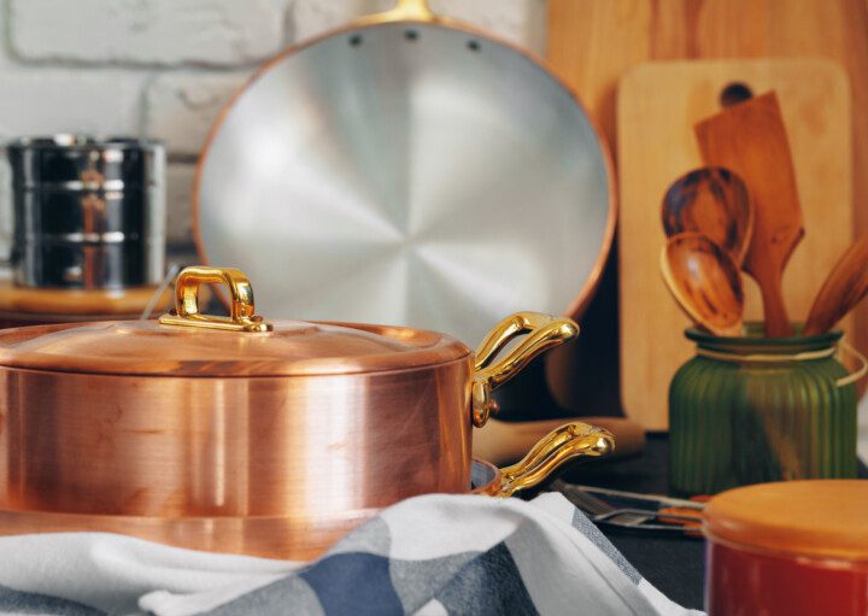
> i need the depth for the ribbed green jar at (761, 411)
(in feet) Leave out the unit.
4.0
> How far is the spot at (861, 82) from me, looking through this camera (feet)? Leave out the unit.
5.0
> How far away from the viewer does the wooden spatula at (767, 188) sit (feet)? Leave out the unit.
4.2
